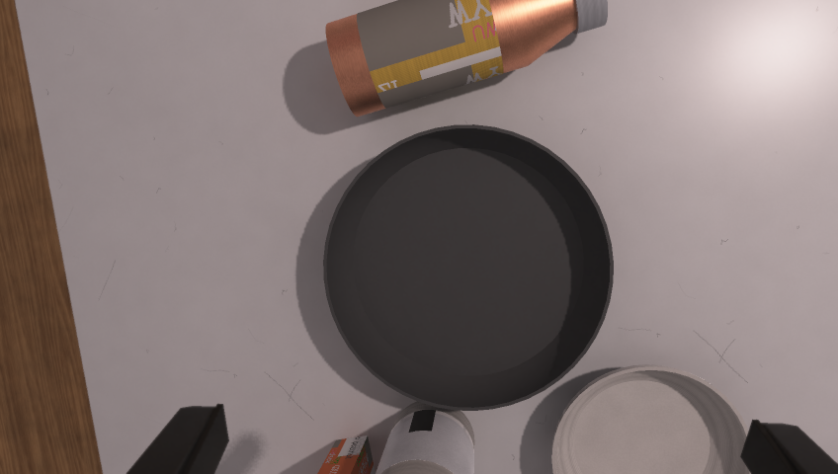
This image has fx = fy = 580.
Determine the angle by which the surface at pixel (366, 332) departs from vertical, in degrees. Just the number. 29
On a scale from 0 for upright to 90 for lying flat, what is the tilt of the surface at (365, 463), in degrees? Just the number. 0
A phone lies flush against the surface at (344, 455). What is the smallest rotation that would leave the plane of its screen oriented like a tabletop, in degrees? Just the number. 90
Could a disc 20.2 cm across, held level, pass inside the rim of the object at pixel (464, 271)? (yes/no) no
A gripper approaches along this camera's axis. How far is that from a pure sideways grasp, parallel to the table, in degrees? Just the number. 82
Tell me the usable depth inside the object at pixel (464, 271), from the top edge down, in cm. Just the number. 2.3
